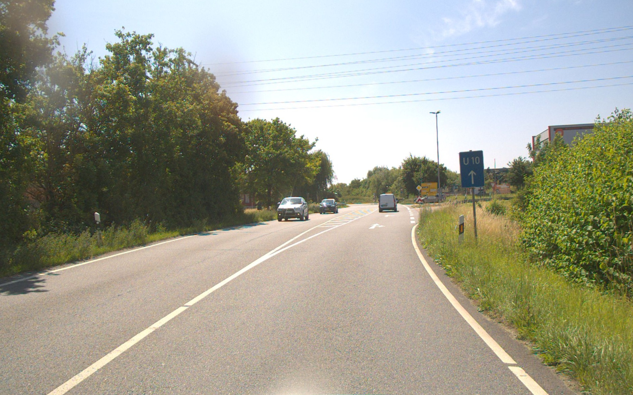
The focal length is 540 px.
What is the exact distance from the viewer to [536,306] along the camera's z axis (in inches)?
237

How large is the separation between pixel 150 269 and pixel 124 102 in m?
10.4

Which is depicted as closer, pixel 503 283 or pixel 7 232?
pixel 503 283

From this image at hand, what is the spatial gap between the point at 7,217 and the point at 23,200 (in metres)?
0.74

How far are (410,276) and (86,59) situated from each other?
14670mm

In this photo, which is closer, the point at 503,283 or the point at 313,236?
the point at 503,283

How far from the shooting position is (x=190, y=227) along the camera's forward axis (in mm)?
22518

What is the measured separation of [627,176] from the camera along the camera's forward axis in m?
8.39

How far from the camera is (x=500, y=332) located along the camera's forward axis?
6.23 meters

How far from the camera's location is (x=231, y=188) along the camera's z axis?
37.3 meters

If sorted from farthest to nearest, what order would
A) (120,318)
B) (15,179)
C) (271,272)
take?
1. (15,179)
2. (271,272)
3. (120,318)

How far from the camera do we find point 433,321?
260 inches

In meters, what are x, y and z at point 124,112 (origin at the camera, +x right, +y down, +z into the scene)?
(-7.09, -2.98, 19.98)

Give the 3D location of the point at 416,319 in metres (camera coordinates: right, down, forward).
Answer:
(1.25, 1.45, 6.74)

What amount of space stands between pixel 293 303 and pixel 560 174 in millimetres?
8257

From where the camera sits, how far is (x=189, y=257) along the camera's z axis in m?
13.4

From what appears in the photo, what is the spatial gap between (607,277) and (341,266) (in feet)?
16.8

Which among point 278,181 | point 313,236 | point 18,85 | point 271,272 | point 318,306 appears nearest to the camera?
point 318,306

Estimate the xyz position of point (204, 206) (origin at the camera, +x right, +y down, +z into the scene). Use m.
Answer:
(-6.59, 0.49, 31.85)

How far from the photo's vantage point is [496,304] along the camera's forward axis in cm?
715

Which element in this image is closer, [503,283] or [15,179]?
[503,283]

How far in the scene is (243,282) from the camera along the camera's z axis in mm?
9442

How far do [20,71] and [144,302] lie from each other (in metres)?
9.14
